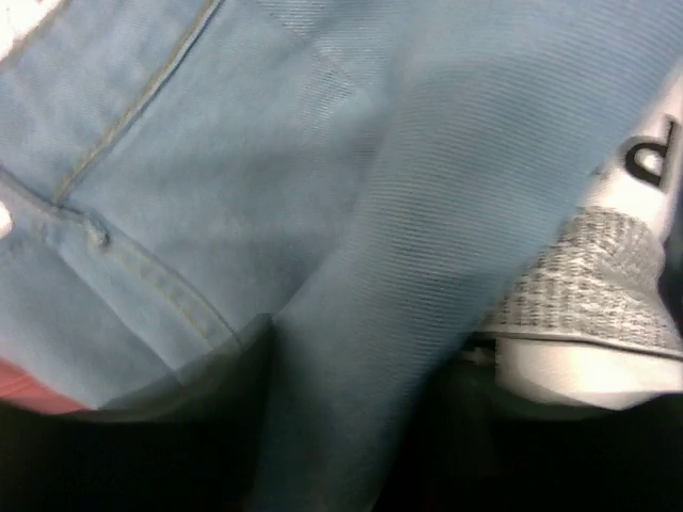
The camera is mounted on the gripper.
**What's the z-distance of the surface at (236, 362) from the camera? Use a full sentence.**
In camera coordinates, the surface at (236, 362) has a depth of 10.0 centimetres.

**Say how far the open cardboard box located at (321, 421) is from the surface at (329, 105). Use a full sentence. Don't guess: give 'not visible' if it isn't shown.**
not visible

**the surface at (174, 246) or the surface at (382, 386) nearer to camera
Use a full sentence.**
Between the surface at (174, 246) and the surface at (382, 386), the one that comes first in depth is the surface at (382, 386).

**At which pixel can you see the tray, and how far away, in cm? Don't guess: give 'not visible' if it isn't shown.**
not visible

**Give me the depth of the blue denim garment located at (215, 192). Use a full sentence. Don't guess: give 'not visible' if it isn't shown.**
The blue denim garment located at (215, 192) lies at roughly 16.5 centimetres from the camera.

